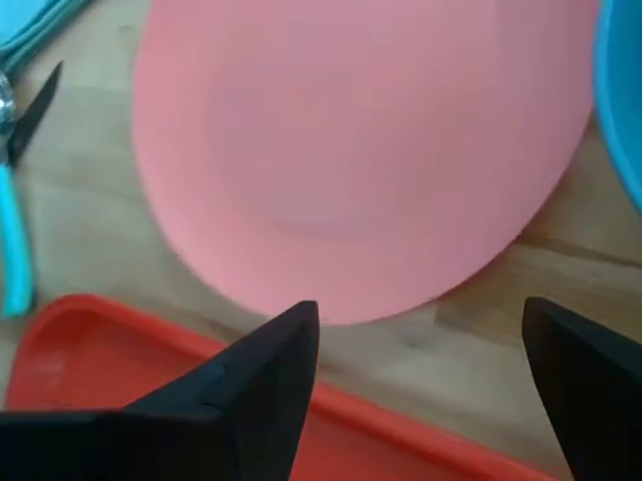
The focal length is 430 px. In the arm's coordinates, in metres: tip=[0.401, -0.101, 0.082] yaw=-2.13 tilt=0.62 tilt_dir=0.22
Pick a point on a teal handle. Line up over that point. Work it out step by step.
Teal handle: pixel (4, 233)
Where the gripper would land: (497, 296)
Offset right in the image ≈ -0.342 m
Offset up in the image ≈ 0.039 m
Image right, in the arm's axes = (cos(yaw), sin(yaw)) = (cos(-2.13), sin(-2.13)) = (-0.531, -0.848)
Image up, in the arm's axes = (-sin(yaw), cos(yaw)) = (0.848, -0.531)
Move = offset right · image right + offset up · image up = -0.342 · (-0.531, -0.848) + 0.039 · (0.848, -0.531) = (0.215, 0.269) m
Goal = tip + move = (0.401, -0.101) + (0.215, 0.269) = (0.616, 0.168) m
Length of the move = √(0.215² + 0.269²) = 0.344 m
Already lined up (within 0.02 m)? 0.344 ≥ 0.02, so no
